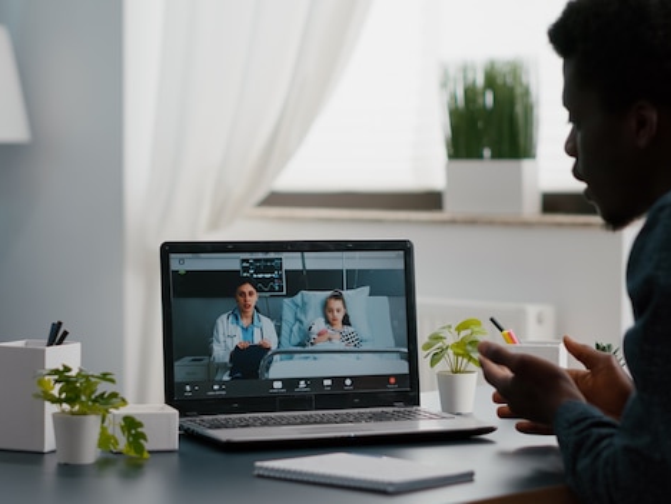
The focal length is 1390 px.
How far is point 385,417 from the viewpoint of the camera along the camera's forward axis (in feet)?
6.69

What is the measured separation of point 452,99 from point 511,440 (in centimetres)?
190

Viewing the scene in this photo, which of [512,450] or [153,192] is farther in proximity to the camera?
[153,192]

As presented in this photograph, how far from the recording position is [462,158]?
3756 mm

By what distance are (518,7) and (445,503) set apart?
2.47 m

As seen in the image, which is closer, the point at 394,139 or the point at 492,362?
the point at 492,362

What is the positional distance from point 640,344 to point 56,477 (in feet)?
2.37

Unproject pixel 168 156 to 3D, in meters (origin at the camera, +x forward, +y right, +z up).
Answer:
(4.00, -0.48, 0.27)

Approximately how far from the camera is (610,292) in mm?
3501

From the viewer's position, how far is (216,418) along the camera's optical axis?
2.01m

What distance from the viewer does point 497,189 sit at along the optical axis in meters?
3.70

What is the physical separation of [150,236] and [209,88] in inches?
18.9

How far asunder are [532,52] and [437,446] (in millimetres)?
2070

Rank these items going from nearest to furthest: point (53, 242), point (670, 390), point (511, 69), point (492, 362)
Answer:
point (670, 390) < point (492, 362) < point (511, 69) < point (53, 242)

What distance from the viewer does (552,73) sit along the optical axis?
3.73m

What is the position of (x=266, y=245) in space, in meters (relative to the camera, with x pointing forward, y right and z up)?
(2.10, -0.10, 0.01)

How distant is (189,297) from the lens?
2.05 m

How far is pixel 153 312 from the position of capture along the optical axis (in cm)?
409

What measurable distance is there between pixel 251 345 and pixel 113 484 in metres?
0.45

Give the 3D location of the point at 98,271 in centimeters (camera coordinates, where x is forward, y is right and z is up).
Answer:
(417, -71, -6)

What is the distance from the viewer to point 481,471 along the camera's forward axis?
172cm

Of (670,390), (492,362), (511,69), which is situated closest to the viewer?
(670,390)
